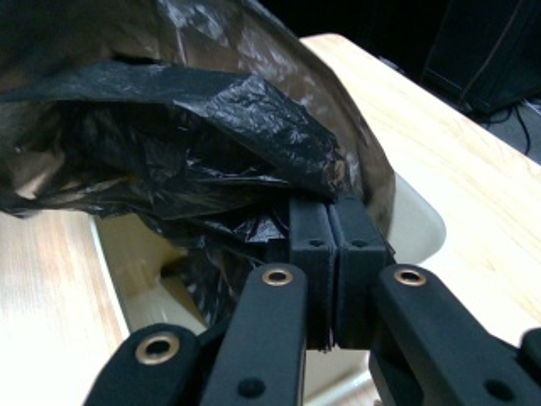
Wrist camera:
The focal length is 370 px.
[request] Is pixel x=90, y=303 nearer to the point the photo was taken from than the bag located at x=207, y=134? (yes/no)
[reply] No.
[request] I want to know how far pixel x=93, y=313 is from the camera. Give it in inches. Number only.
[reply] 11.5
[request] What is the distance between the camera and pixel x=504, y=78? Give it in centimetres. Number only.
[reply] 144.8
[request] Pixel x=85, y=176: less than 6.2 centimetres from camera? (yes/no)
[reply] No.
